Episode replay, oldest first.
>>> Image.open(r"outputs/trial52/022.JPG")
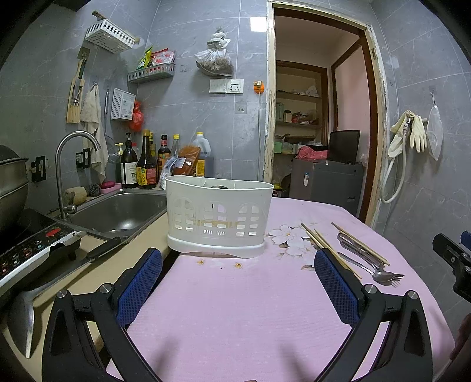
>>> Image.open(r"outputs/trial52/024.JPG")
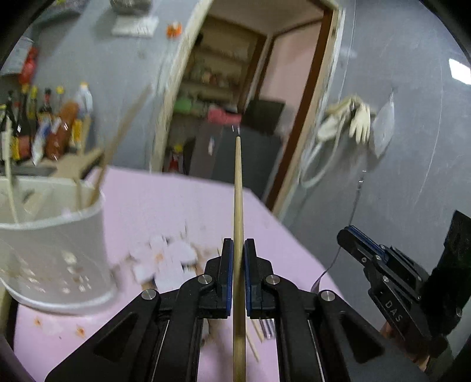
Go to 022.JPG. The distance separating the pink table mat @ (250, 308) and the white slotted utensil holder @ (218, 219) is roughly 14.9 cm.
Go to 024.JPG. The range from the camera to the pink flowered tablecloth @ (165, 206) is 34.8 cm.
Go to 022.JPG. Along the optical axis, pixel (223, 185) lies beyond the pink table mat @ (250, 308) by 15.0 cm.
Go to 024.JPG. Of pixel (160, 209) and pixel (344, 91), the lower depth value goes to pixel (160, 209).
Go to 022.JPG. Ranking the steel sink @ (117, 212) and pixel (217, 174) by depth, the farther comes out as pixel (217, 174).
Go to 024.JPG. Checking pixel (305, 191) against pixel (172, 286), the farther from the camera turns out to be pixel (305, 191).
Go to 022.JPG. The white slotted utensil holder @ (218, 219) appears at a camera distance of 29.0 cm.
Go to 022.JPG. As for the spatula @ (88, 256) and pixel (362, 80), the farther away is pixel (362, 80).
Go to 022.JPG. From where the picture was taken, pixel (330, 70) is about 159.0 cm away.
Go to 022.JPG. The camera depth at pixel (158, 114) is 84.8 cm.
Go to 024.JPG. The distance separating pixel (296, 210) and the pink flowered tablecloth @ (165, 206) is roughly 89.2 cm.
